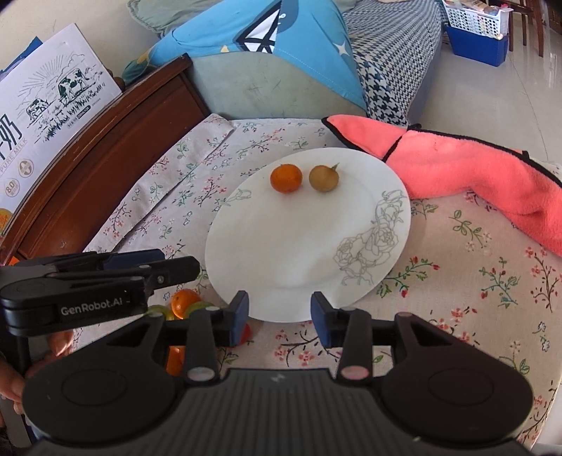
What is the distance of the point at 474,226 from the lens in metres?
0.184

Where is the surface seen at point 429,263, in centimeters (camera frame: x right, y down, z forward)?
(12.4, 2.2, 18.5)

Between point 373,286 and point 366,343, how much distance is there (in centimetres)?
11.2

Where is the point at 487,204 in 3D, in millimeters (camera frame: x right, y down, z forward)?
(202, -31, 190)

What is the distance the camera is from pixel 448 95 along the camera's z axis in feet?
2.727

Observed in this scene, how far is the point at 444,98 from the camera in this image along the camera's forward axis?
828 millimetres

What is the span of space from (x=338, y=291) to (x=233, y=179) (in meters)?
0.235

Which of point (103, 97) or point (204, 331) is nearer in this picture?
point (204, 331)

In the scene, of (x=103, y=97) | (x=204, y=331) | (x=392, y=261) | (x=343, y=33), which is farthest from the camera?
(x=103, y=97)

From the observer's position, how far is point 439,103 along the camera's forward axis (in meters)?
0.817

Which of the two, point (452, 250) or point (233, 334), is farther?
point (452, 250)

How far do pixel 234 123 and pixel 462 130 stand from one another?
78.3cm

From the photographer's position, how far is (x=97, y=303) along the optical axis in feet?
0.352

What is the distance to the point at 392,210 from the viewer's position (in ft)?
0.682

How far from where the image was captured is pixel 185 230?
0.323 metres

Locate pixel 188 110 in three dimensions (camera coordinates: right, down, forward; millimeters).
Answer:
(-176, -250, 457)

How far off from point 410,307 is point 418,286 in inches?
0.71

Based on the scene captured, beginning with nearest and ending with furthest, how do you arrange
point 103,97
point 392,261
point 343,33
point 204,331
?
point 204,331 → point 392,261 → point 343,33 → point 103,97

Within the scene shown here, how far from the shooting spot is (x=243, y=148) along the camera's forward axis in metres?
0.409

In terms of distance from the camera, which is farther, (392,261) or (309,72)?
(309,72)

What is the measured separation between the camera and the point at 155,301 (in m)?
0.271

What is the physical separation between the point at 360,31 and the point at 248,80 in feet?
1.297

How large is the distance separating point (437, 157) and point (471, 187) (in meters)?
0.043
